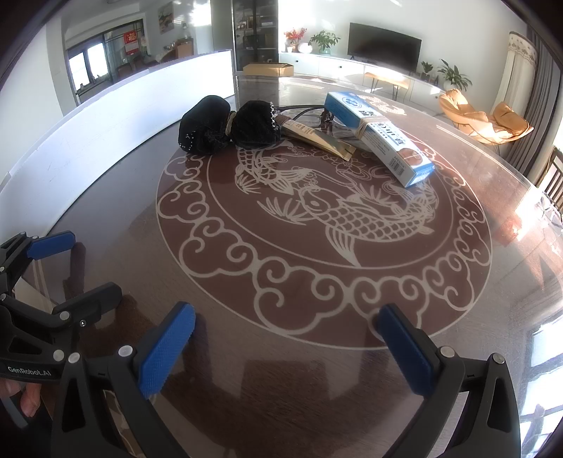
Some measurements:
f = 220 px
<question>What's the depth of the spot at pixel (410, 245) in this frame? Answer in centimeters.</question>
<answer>About 14.1 centimeters from the camera.</answer>
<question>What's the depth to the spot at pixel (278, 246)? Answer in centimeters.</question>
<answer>Close to 13.9 centimeters.</answer>
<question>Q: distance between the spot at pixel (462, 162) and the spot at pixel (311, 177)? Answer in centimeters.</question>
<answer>I'd say 26.0 centimeters.</answer>
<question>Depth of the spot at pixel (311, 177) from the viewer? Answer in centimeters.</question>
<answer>18.2 centimeters.</answer>
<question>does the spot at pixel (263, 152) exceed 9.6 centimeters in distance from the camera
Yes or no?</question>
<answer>yes</answer>
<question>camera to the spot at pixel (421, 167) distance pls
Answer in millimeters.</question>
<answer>It's roughly 164 millimeters from the lens.</answer>
